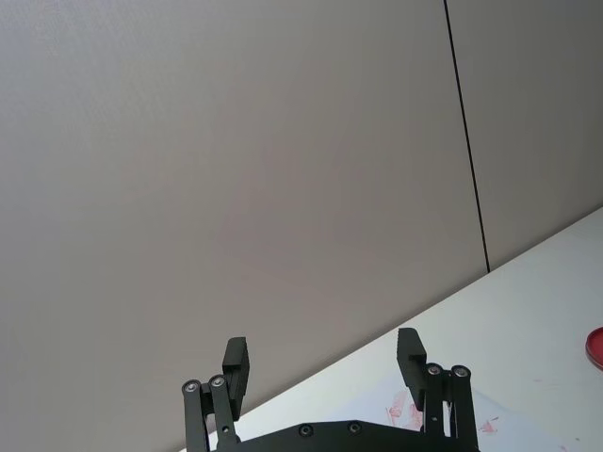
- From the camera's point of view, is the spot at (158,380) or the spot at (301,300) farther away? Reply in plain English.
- The spot at (301,300), it's more distant.
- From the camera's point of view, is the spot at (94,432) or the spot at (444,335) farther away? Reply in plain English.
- The spot at (444,335), it's more distant.
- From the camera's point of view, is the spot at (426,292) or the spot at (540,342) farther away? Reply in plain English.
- The spot at (426,292), it's more distant.
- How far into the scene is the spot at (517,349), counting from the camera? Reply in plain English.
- 0.383 m.
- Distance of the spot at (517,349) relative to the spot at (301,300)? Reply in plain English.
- Best guess: 0.232 m.
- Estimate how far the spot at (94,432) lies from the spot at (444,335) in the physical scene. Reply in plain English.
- 0.374 m or so.
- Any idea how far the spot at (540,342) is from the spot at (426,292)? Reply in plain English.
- Around 0.141 m, point to point.
